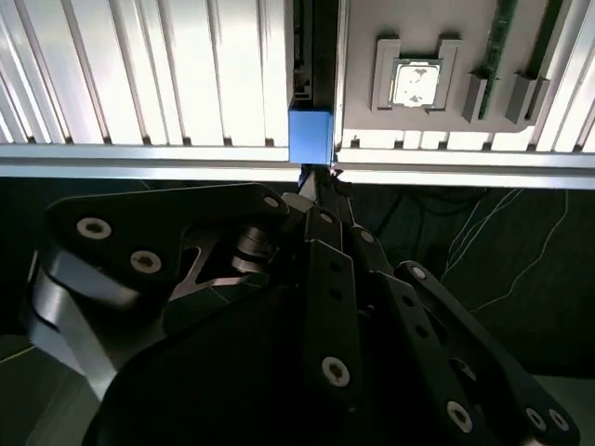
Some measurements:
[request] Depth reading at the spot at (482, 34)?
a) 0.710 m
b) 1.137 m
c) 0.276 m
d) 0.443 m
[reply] c) 0.276 m
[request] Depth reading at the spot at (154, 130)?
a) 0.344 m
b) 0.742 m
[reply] a) 0.344 m
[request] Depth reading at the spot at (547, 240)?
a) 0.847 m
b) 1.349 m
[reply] b) 1.349 m
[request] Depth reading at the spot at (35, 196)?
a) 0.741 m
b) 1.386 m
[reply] b) 1.386 m
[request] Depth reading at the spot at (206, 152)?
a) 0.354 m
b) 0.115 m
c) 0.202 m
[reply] a) 0.354 m
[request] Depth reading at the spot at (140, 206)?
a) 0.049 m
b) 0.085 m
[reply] b) 0.085 m
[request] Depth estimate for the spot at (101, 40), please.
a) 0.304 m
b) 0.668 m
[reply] a) 0.304 m
